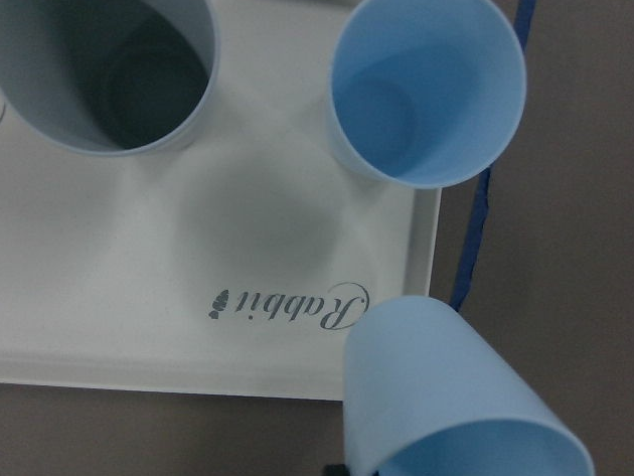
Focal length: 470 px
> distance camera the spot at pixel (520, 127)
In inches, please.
11 in.
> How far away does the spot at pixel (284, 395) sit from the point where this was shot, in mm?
255 mm.
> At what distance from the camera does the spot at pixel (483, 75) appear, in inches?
8 in.
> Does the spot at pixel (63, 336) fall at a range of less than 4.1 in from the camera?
No.
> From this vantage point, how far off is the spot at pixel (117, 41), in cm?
23 cm.
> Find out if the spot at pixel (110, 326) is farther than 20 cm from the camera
Yes.
